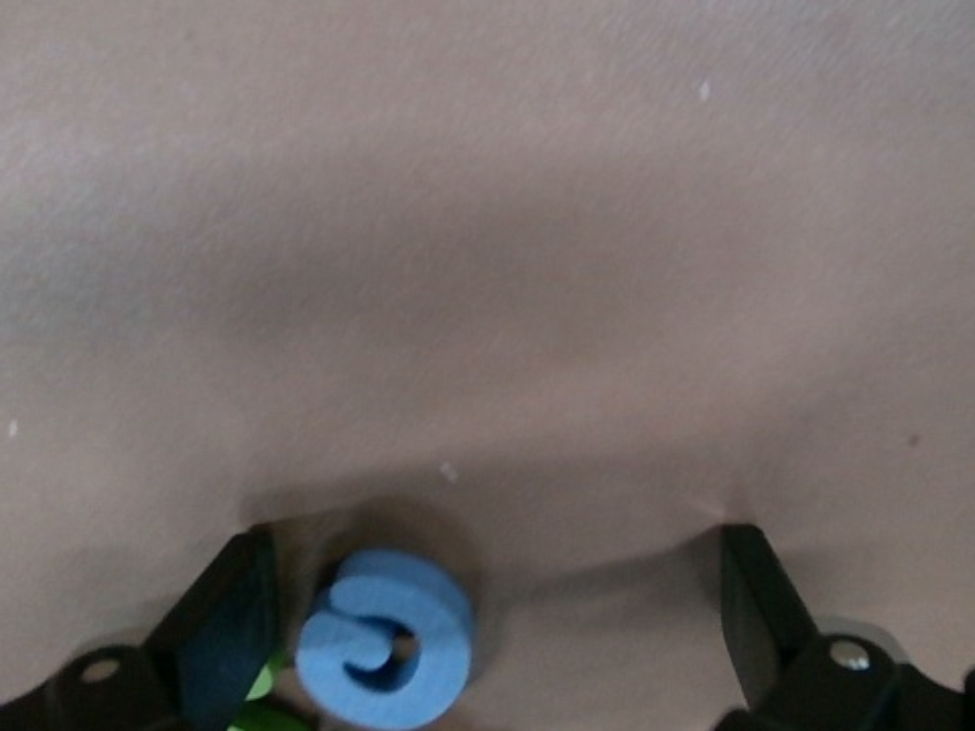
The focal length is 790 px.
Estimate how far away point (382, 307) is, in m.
0.136
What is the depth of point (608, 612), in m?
0.146
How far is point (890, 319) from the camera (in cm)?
13.4
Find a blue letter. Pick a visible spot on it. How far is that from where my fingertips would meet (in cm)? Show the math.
Where the fingertips would meet: at (497, 547), depth: about 16.4 cm
Blue letter: at (386, 638), depth: about 14.0 cm
Ahead = object depth - fingertip depth = 14.0 - 16.4 = -2.4 cm
Right of the fingertips: about -1.8 cm
Down from the fingertips: about 0.8 cm
Total distance = sqrt(ahead^2 + right^2 + down^2) = sqrt((-2.4)^2 + (-1.8)^2 + 0.8^2) = 3.1 cm
